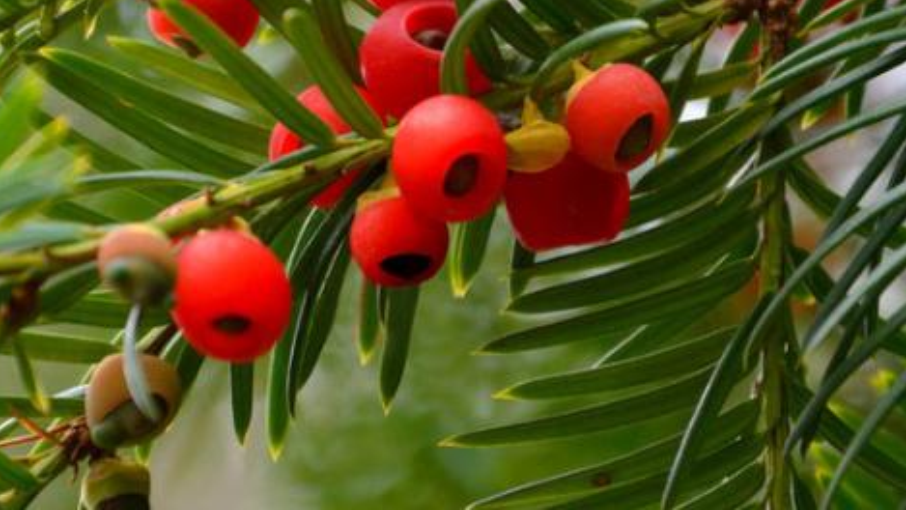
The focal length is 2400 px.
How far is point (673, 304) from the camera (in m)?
0.241
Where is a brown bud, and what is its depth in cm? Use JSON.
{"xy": [120, 404], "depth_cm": 19.9}
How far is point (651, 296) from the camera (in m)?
0.241
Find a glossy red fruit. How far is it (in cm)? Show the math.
Position in the image: (230, 296)
Opposite edges: (213, 230), (248, 360)
Span in pixels = sqrt((248 - 213)^2 + (360 - 230)^2) = 135 px
Real span: about 1.0 cm
Depth = focal length * real span / span in pixels = 2400 * 1.0 / 135 = 17.8 cm
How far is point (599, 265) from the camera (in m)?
0.243
